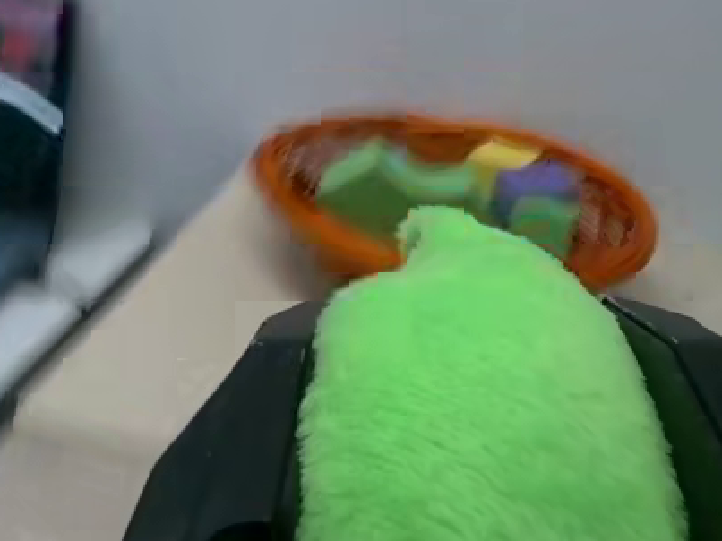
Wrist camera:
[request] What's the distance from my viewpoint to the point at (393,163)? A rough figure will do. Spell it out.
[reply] Forty-nine centimetres.
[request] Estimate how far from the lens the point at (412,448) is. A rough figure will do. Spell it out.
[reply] Six centimetres.
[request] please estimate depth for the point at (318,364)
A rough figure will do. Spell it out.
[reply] Eight centimetres.
